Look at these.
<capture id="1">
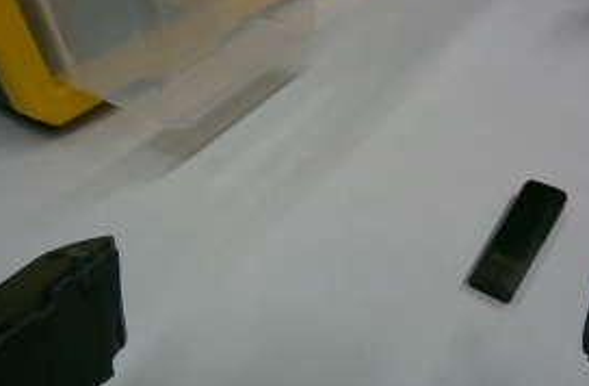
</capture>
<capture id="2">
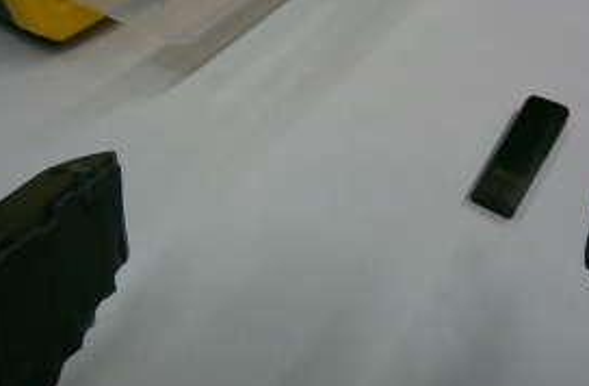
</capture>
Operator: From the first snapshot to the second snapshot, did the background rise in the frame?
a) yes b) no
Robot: a
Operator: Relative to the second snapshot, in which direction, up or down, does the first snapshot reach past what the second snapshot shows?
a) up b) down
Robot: a
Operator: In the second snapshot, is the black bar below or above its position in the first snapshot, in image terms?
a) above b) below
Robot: a
